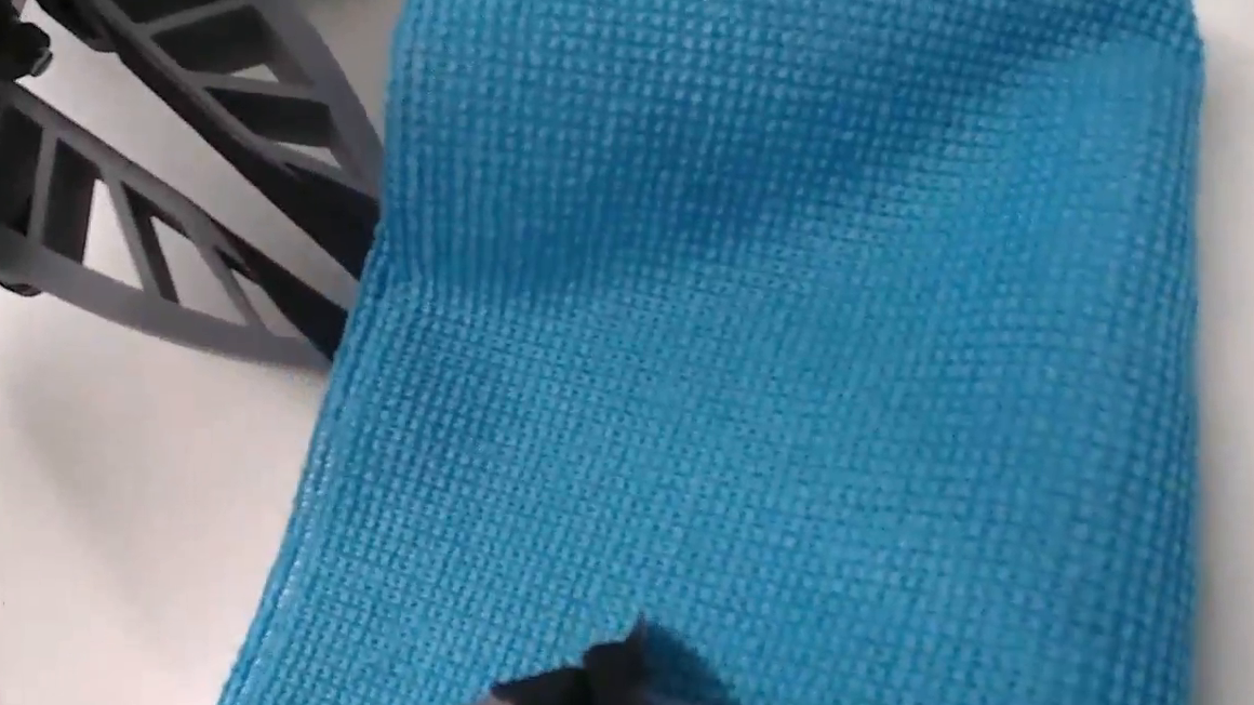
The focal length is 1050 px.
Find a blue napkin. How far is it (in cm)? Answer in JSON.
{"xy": [778, 313], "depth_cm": 13.7}
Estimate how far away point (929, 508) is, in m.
0.117
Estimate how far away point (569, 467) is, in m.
0.140
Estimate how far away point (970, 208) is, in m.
0.130
